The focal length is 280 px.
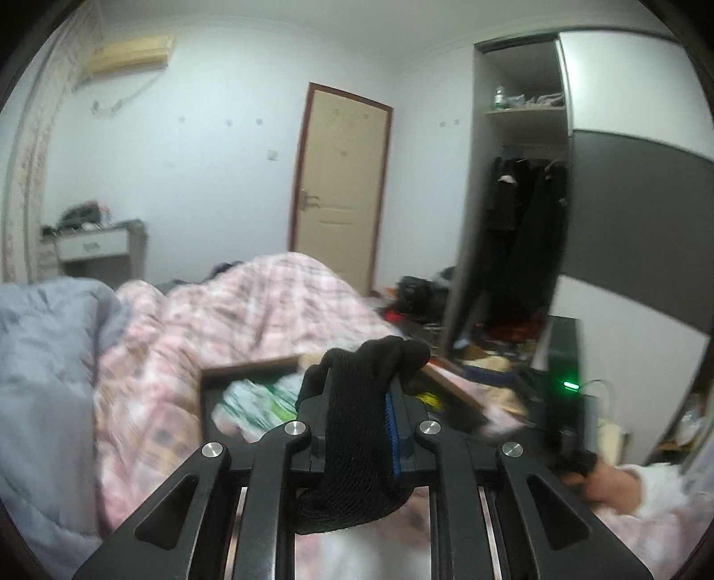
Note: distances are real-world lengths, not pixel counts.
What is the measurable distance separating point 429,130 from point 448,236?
0.983 metres

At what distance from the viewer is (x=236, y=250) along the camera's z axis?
200.2 centimetres

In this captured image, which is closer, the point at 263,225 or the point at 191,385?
the point at 191,385

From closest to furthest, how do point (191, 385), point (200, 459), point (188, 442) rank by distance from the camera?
point (200, 459) < point (188, 442) < point (191, 385)

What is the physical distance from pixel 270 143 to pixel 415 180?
126.1cm

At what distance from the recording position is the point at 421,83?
75.72 inches

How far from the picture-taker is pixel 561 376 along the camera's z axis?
140 mm

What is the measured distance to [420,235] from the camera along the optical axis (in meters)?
2.214

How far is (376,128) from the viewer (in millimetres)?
2253

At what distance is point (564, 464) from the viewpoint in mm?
135

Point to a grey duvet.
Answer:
(45, 357)

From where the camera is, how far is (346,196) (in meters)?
2.347

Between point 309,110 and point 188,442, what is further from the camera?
point 309,110

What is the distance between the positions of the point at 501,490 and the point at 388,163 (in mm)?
2788

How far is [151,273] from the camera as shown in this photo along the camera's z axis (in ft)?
5.407

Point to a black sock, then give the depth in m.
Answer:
[357, 446], 0.082 m

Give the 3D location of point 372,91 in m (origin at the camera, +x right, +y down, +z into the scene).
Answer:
(0.109, -2.059, 2.085)

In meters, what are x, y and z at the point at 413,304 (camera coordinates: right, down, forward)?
(0.290, 0.008, 1.519)

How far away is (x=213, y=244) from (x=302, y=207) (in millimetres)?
795
